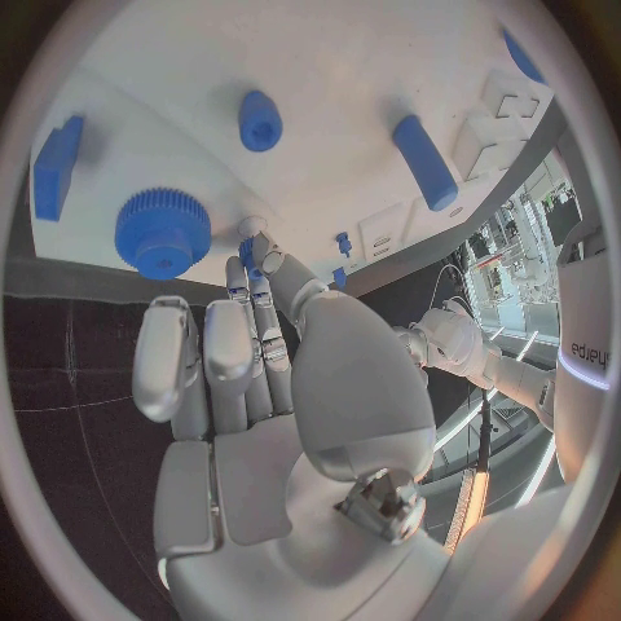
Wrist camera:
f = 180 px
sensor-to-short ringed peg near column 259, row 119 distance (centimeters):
3.8
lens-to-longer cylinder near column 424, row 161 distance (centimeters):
5.7
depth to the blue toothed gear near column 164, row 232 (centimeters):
7.3
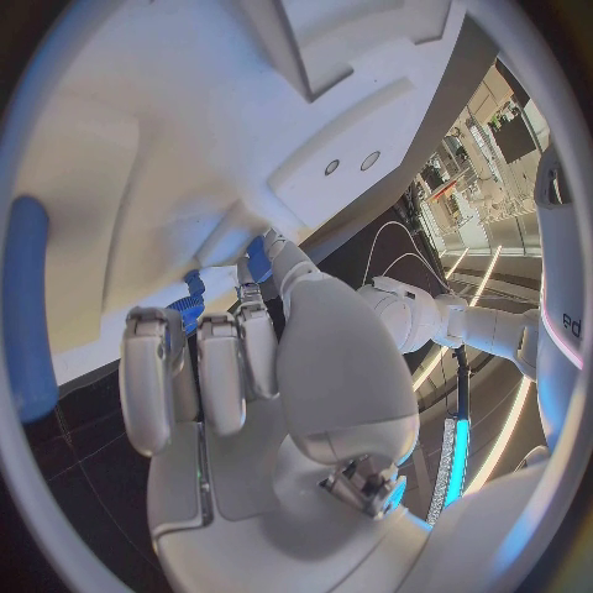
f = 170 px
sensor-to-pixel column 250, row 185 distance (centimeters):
8.7
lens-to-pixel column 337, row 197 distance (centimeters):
16.3
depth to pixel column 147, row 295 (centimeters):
10.0
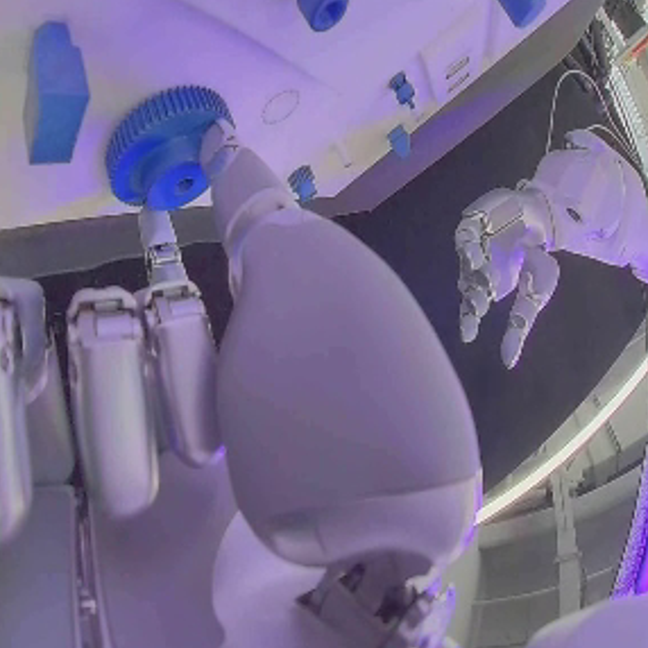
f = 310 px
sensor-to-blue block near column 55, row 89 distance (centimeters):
3.9
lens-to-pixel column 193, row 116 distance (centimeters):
9.8
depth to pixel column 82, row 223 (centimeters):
13.3
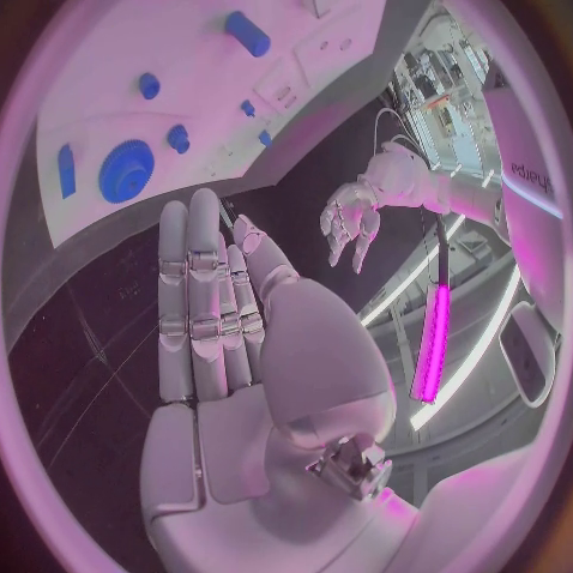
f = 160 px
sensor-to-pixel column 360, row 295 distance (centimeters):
138.0
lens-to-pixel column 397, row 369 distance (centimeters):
227.9
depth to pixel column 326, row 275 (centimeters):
129.3
